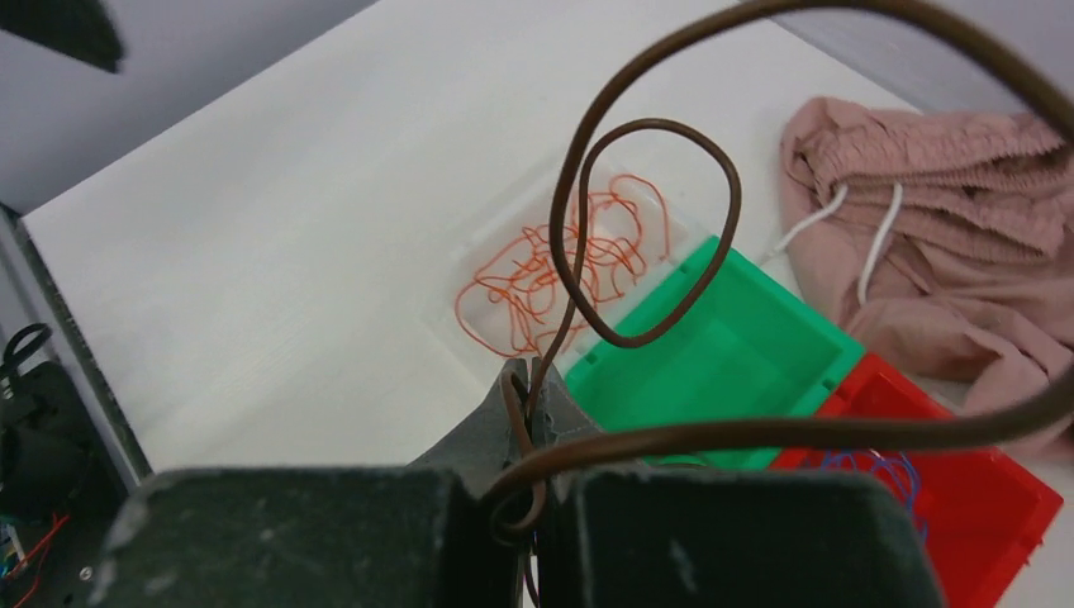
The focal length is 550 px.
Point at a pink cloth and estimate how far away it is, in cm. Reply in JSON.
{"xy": [993, 170], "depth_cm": 37.8}
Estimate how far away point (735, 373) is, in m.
0.410
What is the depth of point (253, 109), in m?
0.565
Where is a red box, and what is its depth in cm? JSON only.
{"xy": [985, 507], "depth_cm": 31.4}
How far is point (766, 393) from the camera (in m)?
0.402
